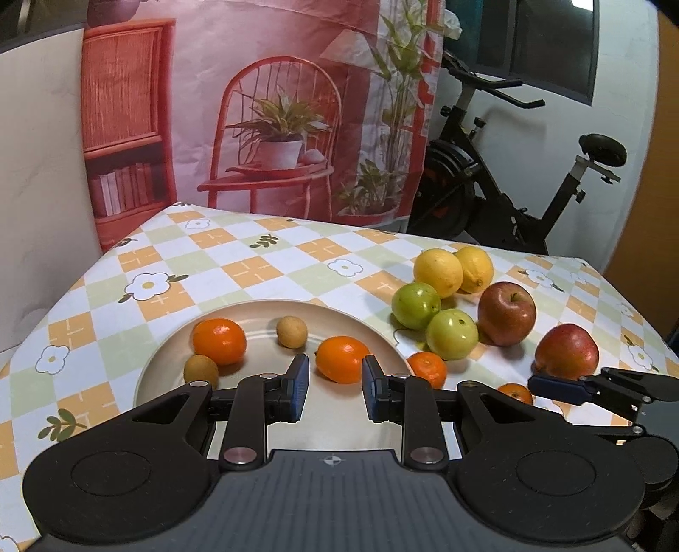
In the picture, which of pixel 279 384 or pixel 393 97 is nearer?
pixel 279 384

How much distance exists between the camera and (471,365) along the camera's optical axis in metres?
0.276

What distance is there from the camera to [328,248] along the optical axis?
44.0cm

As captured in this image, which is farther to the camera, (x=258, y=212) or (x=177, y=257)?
(x=258, y=212)

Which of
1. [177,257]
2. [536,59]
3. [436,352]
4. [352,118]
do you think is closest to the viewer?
[436,352]

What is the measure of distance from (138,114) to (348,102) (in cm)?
64.5

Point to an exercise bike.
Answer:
(495, 219)

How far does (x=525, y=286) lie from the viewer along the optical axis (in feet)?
1.376

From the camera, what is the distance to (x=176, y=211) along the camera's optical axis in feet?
1.678

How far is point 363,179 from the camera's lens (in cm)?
113.1

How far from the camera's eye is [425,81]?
3.485ft

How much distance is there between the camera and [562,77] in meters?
1.009

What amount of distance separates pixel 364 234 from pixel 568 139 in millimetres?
1309

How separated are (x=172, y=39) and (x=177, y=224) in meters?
0.462

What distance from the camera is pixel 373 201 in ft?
4.021

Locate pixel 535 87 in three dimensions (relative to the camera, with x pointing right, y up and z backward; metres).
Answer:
(0.963, 0.956, -1.075)

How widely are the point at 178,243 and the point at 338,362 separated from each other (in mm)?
307

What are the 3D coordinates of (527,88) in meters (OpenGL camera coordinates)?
(0.935, 0.958, -1.107)
